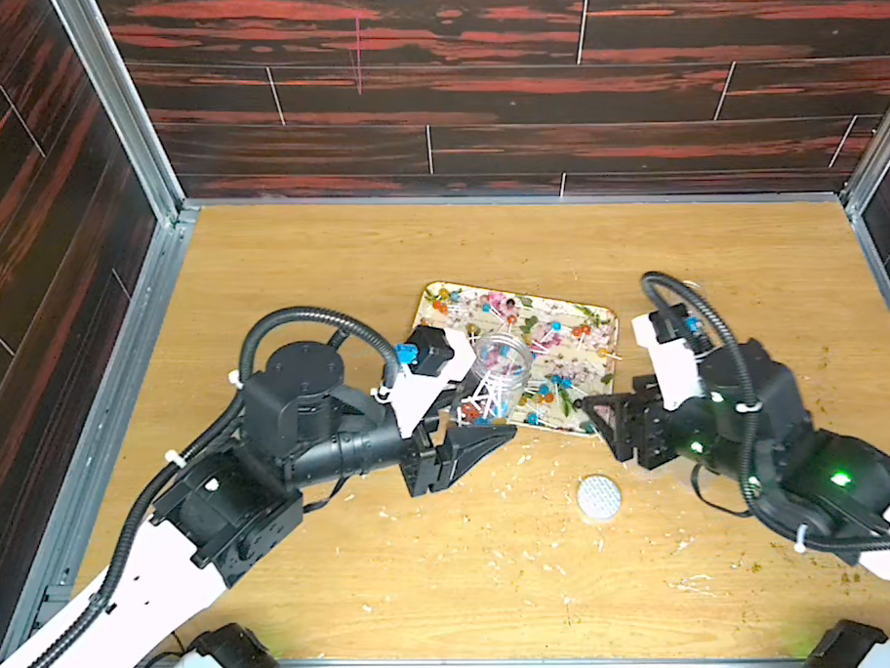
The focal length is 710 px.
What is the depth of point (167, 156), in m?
1.182
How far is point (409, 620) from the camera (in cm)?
81.3
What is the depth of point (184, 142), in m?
1.153
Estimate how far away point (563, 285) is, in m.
1.114
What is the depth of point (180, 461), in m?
0.548
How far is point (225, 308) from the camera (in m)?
1.102
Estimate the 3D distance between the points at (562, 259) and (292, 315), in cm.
72.3
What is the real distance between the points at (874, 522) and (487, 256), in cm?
72.9
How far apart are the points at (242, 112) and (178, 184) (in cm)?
22.9
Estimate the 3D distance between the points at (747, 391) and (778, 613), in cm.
44.3
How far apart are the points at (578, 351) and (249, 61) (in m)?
0.630
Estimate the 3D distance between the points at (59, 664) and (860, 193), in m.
1.256
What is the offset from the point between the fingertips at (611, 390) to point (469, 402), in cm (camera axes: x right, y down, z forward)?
-14.9, -0.9, -12.0
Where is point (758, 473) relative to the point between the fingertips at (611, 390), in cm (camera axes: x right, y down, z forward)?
7.9, 3.2, -19.7
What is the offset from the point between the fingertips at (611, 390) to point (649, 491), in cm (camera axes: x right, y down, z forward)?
7.6, 15.3, 14.8
